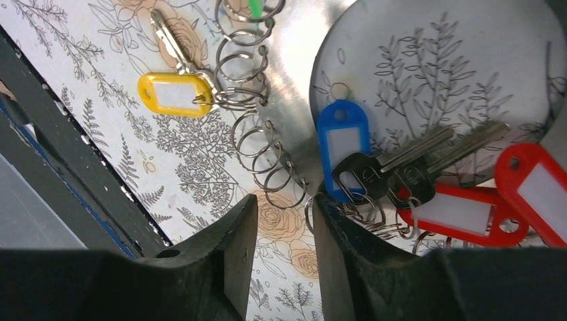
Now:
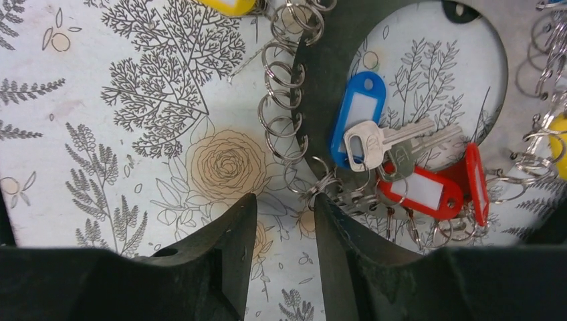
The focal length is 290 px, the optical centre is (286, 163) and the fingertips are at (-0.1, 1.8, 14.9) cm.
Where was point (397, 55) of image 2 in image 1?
[369, 72]
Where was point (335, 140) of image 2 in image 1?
[327, 180]
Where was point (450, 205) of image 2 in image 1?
[508, 229]
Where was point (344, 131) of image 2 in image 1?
[332, 170]
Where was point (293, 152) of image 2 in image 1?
[305, 195]
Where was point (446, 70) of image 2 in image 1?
[449, 56]
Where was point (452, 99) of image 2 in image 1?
[479, 87]
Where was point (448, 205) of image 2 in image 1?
[504, 229]
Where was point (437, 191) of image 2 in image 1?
[483, 213]
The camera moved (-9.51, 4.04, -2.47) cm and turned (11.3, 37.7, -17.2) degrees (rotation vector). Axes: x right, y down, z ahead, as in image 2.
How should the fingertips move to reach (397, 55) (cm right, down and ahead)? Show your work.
Same point in image 1: (369, 72)
Lens distortion: small
With the camera's turn undone = (369, 72) rotated by (-11.3, -37.7, 17.2) degrees = (188, 131)
Disparity in x = 188 - 397 = -209 px
Pixels from centre = 188 - 286 = -98 px
Depth = (focal length × move right - pixels from centre × move ahead) / disparity = (290 × (-9.51) - (-98) × (-2.47)) / (-209) = (-2757.9 - 242.06) / (-209) = -2999.96 / (-209) = 14.4 cm
Right of the camera = (x - centre x) × depth / focal length = (397 - 286) × 14.4 / 290 = 5.5 cm
Down from the camera = (y - centre y) × depth / focal length = (55 - 163) × 14.4 / 290 = -5.4 cm
Offset = (right, down, depth) - fingertips = (5.5, -5.4, 14.4) - (-0.1, 1.8, 14.9) = (5.6, -7.2, -0.5) cm
Would closing now pinch that exact spot? no
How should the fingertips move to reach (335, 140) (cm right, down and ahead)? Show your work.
Same point in image 1: (327, 180)
Lens distortion: small
With the camera's turn undone = (327, 180) rotated by (-11.3, -37.7, 17.2) degrees = (102, 228)
Disparity in x = 102 - 335 = -233 px
Pixels from centre = 102 - 286 = -184 px
Depth = (focal length × move right - pixels from centre × move ahead) / disparity = (290 × (-9.51) - (-184) × (-2.47)) / (-233) = (-2757.9 - 454.48) / (-233) = -3212.38 / (-233) = 13.8 cm
Right of the camera = (x - centre x) × depth / focal length = (335 - 286) × 13.8 / 290 = 2.3 cm
Down from the camera = (y - centre y) × depth / focal length = (140 - 163) × 13.8 / 290 = -1.1 cm
Offset = (right, down, depth) - fingertips = (2.3, -1.1, 13.8) - (-0.1, 1.8, 14.9) = (2.4, -2.9, -1.1) cm
Would closing now pinch that exact spot? no
